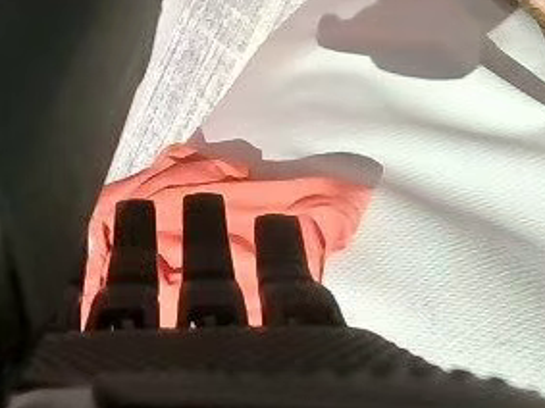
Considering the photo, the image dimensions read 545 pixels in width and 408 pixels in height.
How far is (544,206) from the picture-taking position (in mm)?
439

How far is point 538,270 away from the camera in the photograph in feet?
1.34

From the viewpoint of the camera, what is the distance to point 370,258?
427 mm

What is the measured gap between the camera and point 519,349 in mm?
378

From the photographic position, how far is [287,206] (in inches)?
17.35

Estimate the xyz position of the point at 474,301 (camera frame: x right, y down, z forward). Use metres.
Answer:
(0.116, 0.057, 0.398)

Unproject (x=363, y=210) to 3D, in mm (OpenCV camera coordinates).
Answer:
(61, 3, 446)

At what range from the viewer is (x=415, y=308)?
0.40m

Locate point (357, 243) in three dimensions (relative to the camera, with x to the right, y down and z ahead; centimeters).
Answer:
(5.6, 2.6, 43.5)

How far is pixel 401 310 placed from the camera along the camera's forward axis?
1.324ft

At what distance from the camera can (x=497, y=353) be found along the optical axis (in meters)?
0.38

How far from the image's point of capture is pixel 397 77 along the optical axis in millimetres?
517
